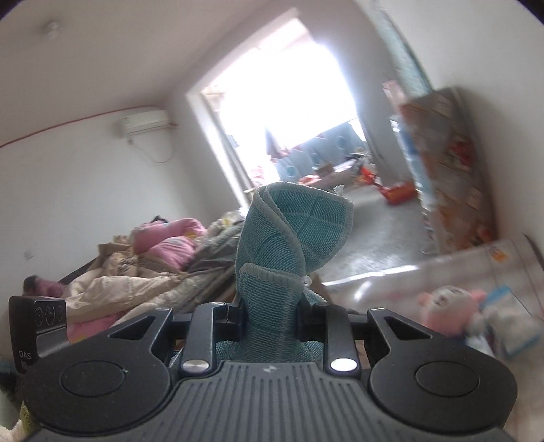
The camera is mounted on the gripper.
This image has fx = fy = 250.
Need depth of pixel x=441, y=105 from the camera. Report lengths in m. Roughly is fine.
0.5
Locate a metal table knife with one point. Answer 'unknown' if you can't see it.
unknown
